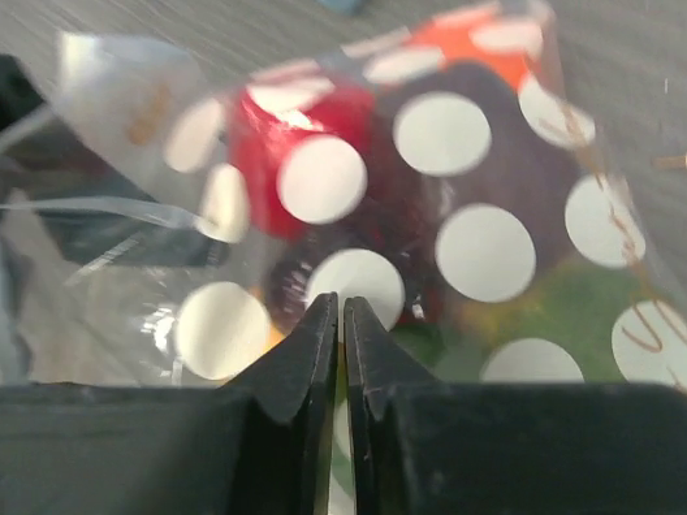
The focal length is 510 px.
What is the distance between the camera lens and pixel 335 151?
16.3cm

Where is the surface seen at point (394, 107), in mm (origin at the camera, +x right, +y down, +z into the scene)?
(17, -50, 168)

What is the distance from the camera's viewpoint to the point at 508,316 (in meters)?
0.146

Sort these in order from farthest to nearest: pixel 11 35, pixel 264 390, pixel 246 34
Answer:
pixel 11 35 → pixel 246 34 → pixel 264 390

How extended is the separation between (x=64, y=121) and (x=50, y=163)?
0.015 metres

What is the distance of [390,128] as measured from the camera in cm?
16.4

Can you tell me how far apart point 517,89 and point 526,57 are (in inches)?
0.65

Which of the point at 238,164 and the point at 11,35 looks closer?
the point at 238,164

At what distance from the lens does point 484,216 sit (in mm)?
154

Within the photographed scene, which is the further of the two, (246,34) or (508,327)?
(246,34)

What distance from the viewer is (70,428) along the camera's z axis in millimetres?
33

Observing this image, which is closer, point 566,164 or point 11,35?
point 566,164

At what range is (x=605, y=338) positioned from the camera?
144 millimetres

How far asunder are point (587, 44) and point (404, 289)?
0.196m

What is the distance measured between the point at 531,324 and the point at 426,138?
65 mm

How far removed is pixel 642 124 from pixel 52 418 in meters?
0.279

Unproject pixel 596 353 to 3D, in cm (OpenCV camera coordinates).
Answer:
(7.1, 2.7, 14.2)

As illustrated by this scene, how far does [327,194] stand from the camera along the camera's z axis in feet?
0.526

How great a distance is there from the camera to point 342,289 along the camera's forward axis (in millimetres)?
152

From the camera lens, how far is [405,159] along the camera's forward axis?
160 mm

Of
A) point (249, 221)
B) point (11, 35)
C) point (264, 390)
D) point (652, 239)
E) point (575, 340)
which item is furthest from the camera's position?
point (11, 35)

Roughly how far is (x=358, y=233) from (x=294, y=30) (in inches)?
8.68

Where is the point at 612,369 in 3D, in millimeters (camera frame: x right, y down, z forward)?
(75, 31, 141)
